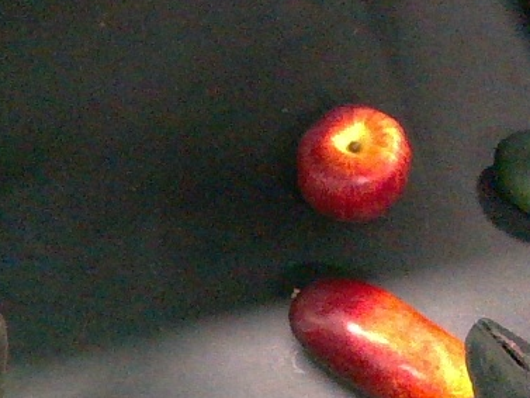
If the photo were rotated a quarter turn clockwise, would the glossy apple end up nearer the top or bottom?
(A) bottom
(B) top
A
If the screen darkens row by row starting at the bottom, which of the glossy apple or the elongated red fruit near (380, 345) goes dark first?
(A) the glossy apple
(B) the elongated red fruit
B
With pixel columns counted from the left edge, is the centre column minus the glossy apple's column positive or negative?
(A) negative
(B) positive
A
